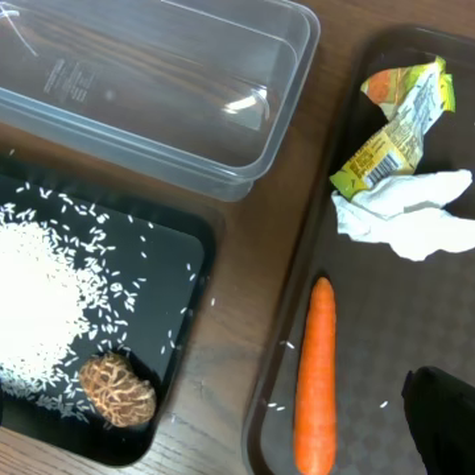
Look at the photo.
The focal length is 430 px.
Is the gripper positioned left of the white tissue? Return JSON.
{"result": true}
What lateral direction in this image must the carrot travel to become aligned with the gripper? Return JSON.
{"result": "left"}
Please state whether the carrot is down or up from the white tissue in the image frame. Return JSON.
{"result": "down"}
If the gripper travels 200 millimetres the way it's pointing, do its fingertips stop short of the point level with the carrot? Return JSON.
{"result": false}
